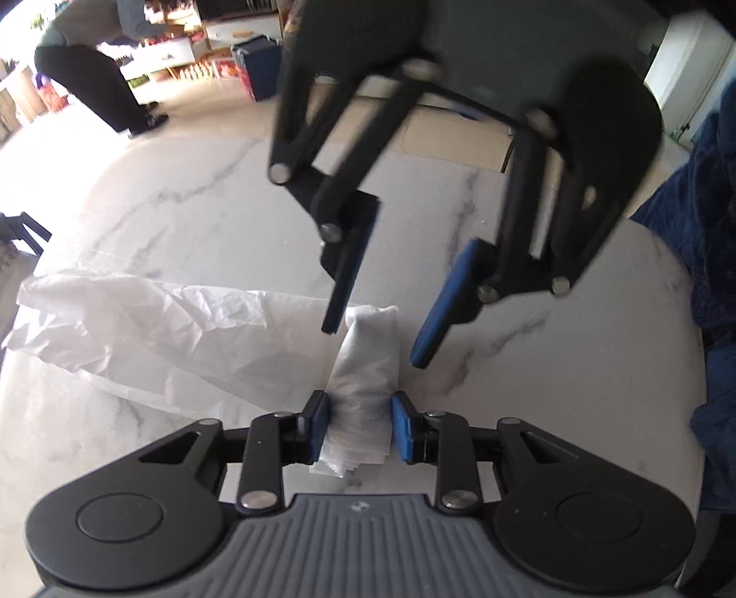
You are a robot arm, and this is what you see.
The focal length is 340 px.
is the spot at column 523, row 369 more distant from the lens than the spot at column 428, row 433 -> Yes.
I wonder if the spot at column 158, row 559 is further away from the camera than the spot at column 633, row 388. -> No.
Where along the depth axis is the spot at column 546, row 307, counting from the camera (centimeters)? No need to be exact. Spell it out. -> Twenty centimetres.
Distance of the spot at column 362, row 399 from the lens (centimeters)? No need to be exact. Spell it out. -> Fourteen centimetres.
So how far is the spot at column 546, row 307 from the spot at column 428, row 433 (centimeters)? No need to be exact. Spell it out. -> Fourteen centimetres.
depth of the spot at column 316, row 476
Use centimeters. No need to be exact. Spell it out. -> Sixteen centimetres.
